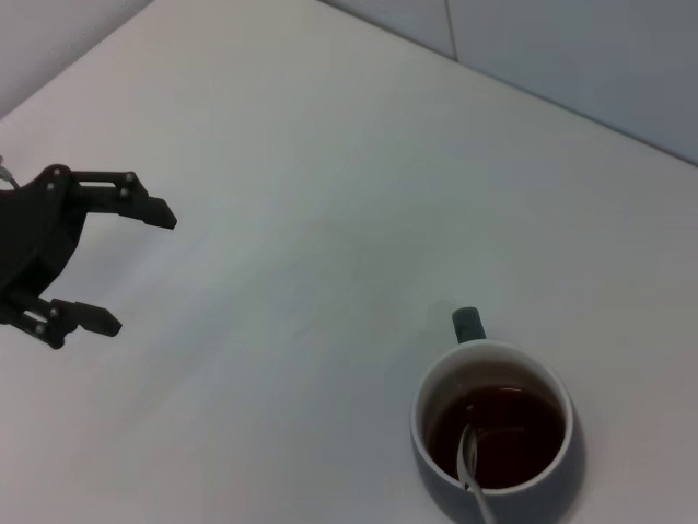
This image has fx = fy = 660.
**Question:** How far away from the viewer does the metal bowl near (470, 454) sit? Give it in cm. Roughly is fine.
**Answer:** 38 centimeters

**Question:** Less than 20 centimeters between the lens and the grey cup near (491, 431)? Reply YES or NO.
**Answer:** NO

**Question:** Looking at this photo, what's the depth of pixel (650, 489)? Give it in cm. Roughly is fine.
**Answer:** 37 centimeters

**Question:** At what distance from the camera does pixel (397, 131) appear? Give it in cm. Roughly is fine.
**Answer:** 57 centimeters

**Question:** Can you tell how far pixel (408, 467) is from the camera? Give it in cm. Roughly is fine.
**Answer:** 41 centimeters

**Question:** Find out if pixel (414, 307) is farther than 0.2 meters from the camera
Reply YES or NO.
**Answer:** YES

